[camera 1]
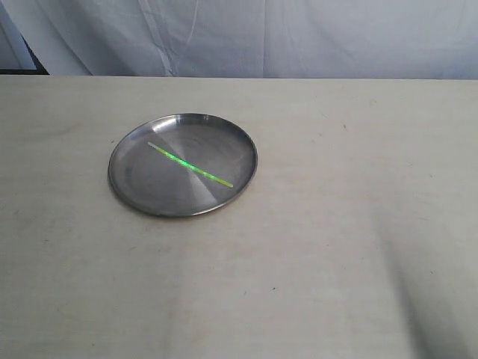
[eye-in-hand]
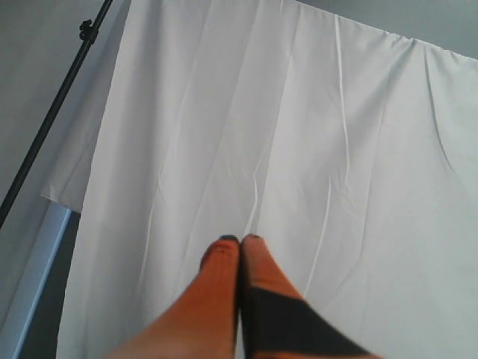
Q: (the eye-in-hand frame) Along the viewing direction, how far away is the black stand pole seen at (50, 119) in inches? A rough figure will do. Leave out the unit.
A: 30
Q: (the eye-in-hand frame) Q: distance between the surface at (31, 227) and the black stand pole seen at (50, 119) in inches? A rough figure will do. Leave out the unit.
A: 18
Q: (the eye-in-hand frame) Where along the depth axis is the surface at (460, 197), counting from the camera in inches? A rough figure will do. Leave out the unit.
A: 35
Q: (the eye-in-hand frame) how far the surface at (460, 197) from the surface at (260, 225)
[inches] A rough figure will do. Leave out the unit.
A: 19
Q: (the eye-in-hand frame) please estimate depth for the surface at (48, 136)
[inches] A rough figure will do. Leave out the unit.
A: 35
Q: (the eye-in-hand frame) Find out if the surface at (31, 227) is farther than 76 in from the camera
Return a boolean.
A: false
